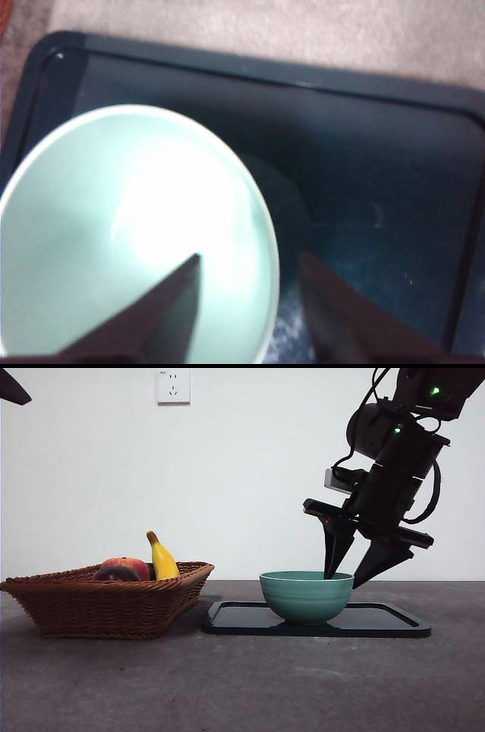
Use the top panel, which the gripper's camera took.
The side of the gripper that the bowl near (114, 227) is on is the left.
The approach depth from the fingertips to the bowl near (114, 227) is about 0.054 m.
